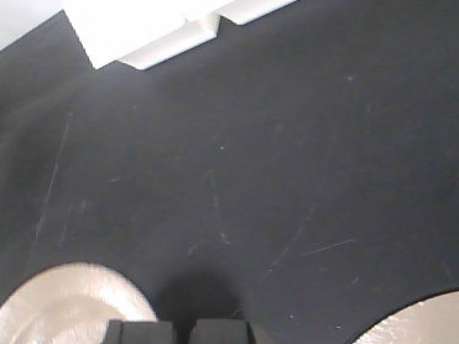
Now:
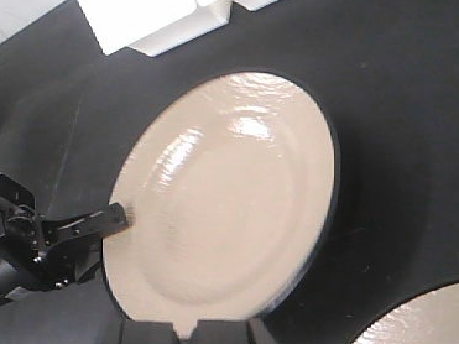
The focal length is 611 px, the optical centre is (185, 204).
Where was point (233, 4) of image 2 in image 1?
[221, 18]
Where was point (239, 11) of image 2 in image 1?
[227, 25]
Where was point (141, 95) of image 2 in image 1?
[131, 108]
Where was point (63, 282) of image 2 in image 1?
moved
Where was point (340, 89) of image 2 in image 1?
[328, 102]
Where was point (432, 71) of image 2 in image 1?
[417, 83]
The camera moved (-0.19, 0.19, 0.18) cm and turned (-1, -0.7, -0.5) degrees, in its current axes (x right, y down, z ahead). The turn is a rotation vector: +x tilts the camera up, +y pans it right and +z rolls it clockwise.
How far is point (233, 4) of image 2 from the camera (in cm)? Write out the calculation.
Match in image 1: (221, 18)
Lens distortion: small
Corrected for the turn = (221, 18) rotated by (1, 0.7, 0.5) degrees = (230, 6)
Disparity in x = 230 − 233 = -3 px, too small to triangulate
Depth ≈ 63.0 cm
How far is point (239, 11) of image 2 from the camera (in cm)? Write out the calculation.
Match in image 1: (227, 25)
Lens distortion: small
Corrected for the turn = (227, 25) rotated by (1, 0.7, 0.5) degrees = (236, 14)
Disparity in x = 236 − 239 = -3 px, too small to triangulate
Depth ≈ 61.5 cm
